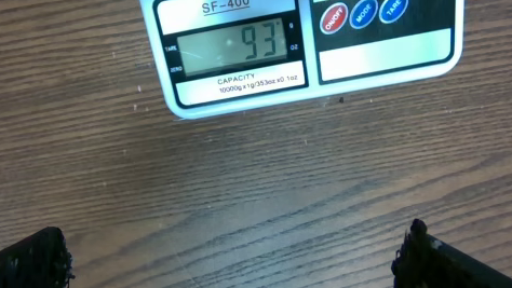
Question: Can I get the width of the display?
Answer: 1.9 centimetres

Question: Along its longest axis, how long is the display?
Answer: 5.1 centimetres

